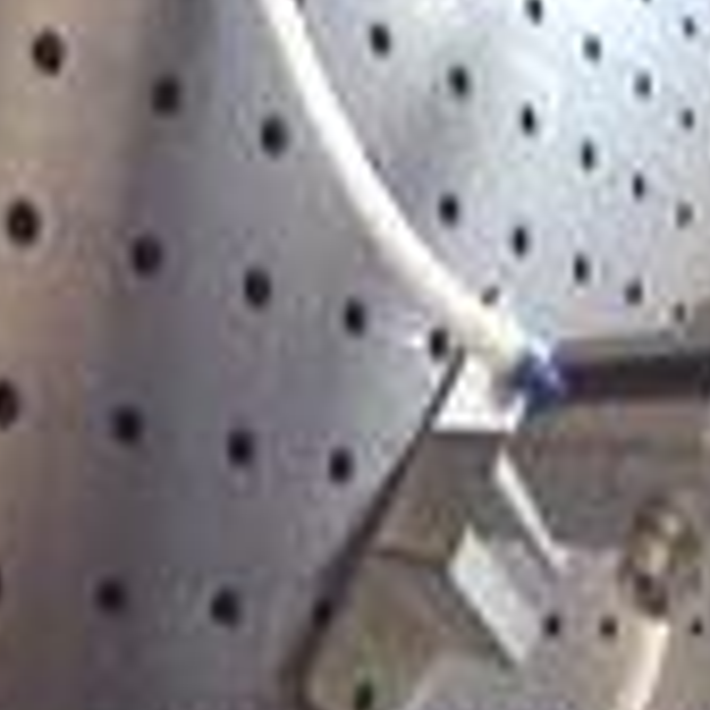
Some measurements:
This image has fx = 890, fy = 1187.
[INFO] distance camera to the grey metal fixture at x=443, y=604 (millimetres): 183
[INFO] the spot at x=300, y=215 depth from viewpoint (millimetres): 185
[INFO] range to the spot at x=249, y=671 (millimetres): 176
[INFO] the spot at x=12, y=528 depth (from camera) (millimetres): 149
